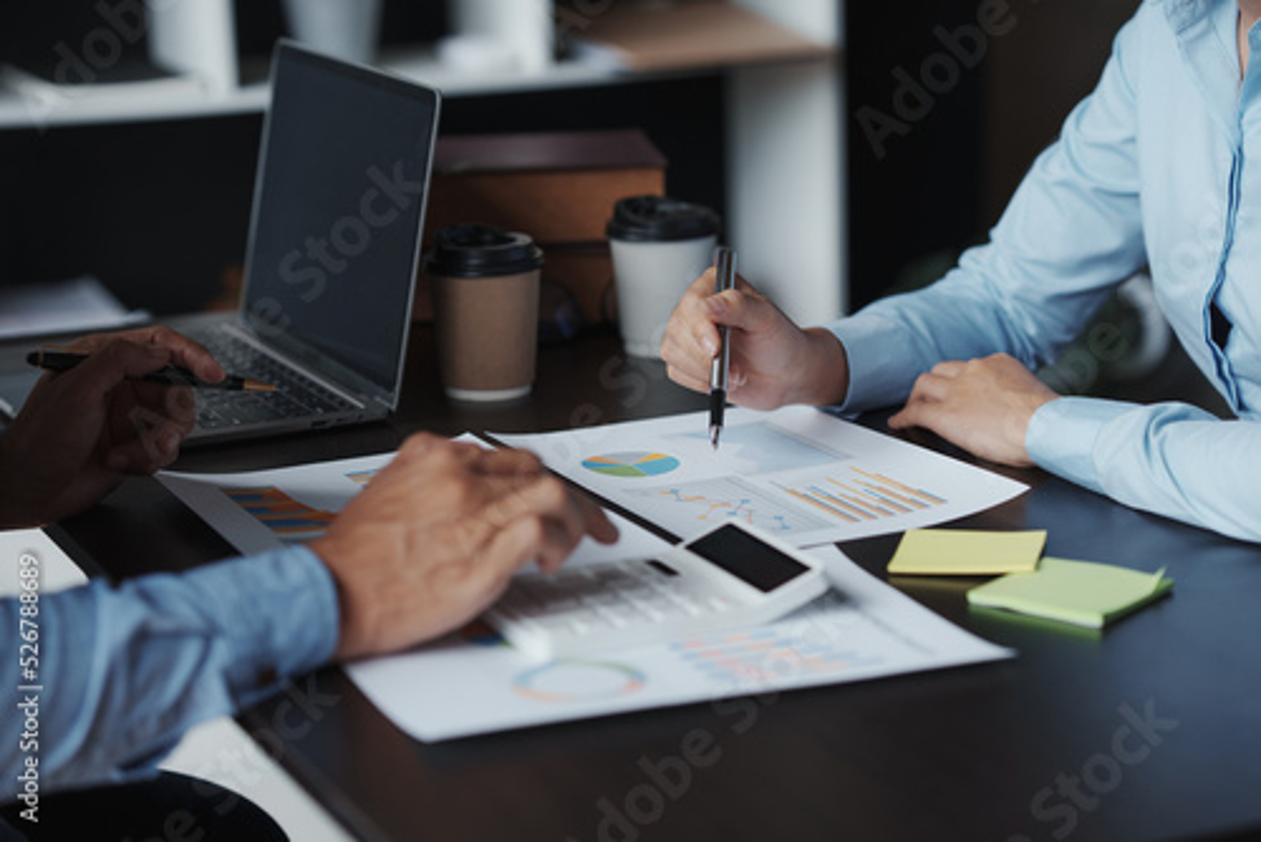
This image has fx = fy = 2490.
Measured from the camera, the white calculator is 117.5 centimetres away.
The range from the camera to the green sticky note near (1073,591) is 119.9 centimetres.
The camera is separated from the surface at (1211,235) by 153.0 centimetres.
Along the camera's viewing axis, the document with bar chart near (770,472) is 138.0 centimetres out.
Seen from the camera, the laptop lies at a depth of 163.4 centimetres.
